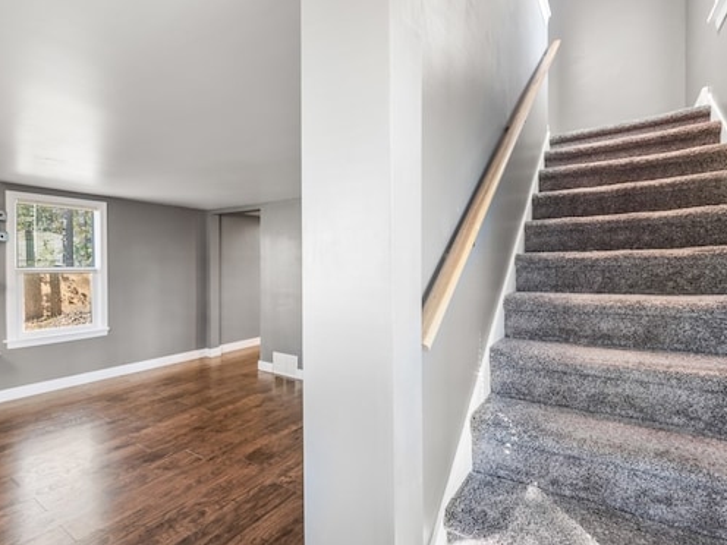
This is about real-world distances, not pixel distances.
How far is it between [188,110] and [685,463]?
2.45m

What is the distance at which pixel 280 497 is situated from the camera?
6.95 feet

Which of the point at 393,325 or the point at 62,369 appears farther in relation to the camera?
the point at 62,369

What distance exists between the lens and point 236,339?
589 centimetres

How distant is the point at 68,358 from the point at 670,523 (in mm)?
5070

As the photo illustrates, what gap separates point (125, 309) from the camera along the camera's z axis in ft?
15.2

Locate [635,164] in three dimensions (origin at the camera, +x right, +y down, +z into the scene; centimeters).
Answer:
(148, -59, 211)

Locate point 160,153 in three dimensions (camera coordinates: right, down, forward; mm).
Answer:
(-1470, -865, 2779)

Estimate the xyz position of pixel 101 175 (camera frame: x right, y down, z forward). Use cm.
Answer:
(-230, -86, 338)

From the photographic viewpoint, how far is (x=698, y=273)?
1494 millimetres

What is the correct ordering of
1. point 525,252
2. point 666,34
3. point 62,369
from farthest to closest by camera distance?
point 62,369
point 666,34
point 525,252

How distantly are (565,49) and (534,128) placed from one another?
226cm

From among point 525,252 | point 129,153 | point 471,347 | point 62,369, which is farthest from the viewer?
point 62,369

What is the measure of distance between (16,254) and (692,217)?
206 inches

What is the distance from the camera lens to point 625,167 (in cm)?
214

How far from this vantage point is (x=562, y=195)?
6.95ft

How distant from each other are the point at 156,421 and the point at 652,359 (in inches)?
135

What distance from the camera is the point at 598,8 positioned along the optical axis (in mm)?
3666

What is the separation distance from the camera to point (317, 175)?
32.0 inches

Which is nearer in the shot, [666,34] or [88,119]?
[88,119]

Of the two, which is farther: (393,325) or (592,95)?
(592,95)

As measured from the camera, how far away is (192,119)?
2.16 meters

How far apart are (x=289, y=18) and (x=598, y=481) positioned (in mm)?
1704
